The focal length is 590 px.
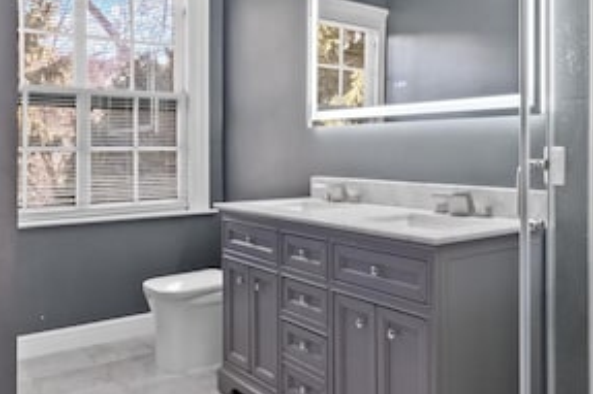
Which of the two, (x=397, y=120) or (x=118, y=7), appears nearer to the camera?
(x=397, y=120)

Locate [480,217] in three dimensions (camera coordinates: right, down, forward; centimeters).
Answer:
(72, 8, 226)

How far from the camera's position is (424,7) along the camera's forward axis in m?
2.55

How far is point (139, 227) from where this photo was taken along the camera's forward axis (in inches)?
155

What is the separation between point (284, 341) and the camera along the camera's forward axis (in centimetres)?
254

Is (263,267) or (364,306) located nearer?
(364,306)

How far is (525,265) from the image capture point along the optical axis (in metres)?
1.60

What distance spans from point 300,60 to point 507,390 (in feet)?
7.07

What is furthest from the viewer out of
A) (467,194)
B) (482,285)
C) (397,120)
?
(397,120)

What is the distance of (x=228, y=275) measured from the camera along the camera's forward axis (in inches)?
115

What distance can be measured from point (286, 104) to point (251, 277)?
126 cm

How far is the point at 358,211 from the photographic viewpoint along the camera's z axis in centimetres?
263

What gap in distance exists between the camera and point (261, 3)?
12.3 feet

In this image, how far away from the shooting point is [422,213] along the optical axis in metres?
2.49

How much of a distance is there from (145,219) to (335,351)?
6.80 ft

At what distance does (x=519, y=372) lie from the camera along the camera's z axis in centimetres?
182

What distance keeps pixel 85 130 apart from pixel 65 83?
1.02 ft

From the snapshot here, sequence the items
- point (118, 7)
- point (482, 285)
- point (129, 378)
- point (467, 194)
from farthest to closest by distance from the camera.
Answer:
point (118, 7) > point (129, 378) > point (467, 194) > point (482, 285)

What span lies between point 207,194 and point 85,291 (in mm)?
955

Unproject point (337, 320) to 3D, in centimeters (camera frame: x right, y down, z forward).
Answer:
(16, 45, 222)

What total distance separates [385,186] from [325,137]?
58cm

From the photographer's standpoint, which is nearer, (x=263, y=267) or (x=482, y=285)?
(x=482, y=285)

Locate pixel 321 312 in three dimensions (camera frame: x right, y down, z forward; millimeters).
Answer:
(107, 431, 2306)
